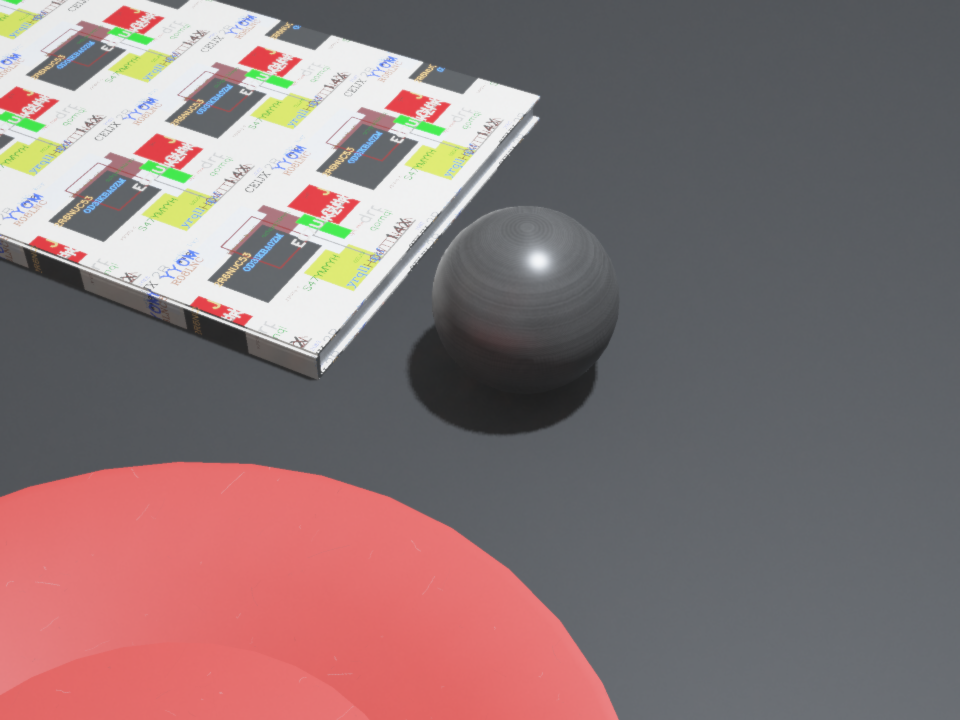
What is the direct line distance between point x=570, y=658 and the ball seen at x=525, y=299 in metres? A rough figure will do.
approx. 0.11 m
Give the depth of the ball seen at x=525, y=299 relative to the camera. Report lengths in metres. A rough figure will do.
approx. 0.41 m
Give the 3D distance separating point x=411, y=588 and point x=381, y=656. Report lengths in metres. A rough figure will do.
approx. 0.02 m
